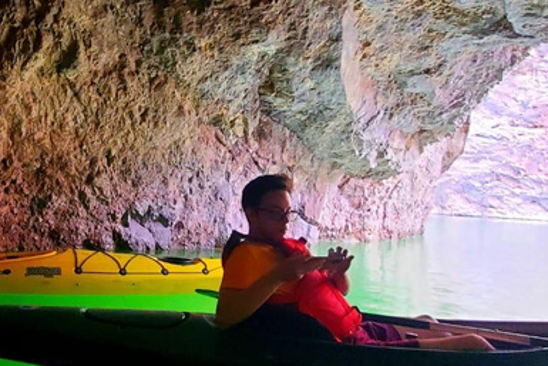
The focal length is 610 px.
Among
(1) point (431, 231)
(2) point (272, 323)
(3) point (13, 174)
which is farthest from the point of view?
(1) point (431, 231)

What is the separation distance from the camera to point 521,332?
3.11 m

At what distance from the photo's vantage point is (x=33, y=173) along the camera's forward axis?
7072 mm

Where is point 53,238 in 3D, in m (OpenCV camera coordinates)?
(-2.74, 0.69, 7.28)

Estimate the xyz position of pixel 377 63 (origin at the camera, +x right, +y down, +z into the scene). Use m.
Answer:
(1.39, -1.64, 8.42)

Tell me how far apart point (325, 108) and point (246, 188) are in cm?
617

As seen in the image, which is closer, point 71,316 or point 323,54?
point 71,316

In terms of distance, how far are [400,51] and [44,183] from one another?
4906 mm

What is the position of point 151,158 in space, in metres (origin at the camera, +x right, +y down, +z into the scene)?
(-1.63, -0.32, 7.88)

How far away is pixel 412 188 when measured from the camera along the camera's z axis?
1506cm

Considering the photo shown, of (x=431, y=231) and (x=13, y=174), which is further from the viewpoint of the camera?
(x=431, y=231)

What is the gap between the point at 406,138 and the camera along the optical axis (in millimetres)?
11514

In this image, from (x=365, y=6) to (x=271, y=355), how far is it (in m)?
5.40

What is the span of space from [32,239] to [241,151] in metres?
3.19

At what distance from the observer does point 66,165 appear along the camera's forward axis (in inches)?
285

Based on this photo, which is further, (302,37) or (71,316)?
(302,37)

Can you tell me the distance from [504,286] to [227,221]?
3.73 metres

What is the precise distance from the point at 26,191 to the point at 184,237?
2270 millimetres

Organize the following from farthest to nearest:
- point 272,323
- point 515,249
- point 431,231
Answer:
point 431,231, point 515,249, point 272,323

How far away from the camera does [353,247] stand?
38.5ft

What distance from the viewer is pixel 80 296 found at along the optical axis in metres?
5.23

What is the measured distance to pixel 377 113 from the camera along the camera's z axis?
9.58 meters

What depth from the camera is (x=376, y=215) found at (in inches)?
535
